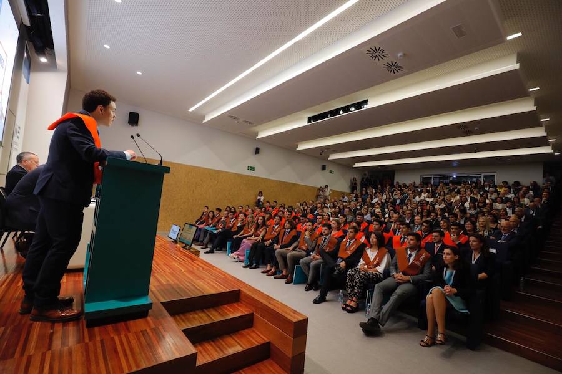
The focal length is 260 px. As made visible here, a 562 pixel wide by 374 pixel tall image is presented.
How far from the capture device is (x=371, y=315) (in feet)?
8.00

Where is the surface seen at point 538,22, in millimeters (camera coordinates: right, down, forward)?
(3013, -1932, 3012)

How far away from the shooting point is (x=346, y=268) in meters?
3.24

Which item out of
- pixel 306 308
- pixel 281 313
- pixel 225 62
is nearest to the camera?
pixel 281 313

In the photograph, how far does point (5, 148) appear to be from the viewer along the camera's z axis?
3.35m

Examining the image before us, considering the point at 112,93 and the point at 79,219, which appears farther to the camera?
the point at 112,93

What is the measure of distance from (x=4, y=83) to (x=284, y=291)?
12.5ft

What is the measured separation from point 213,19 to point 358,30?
1.85m

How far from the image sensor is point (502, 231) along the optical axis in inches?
149

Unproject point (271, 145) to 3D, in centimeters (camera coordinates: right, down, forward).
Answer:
(-35, -152, 944)

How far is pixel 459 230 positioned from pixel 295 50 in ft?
11.5

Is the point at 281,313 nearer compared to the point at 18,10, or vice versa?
the point at 281,313

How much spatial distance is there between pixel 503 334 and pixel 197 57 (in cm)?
513

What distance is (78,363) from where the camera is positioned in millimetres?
1010

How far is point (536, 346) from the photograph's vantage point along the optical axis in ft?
7.01

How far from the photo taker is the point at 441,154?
8.23m

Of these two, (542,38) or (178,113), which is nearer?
(542,38)

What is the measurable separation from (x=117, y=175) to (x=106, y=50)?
4178 mm

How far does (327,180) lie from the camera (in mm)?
11297

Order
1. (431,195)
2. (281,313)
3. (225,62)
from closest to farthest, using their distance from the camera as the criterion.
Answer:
(281,313)
(225,62)
(431,195)

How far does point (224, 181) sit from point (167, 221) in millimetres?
2077

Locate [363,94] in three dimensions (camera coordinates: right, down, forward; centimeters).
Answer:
(168, -189, 524)

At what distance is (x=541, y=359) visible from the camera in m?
2.05
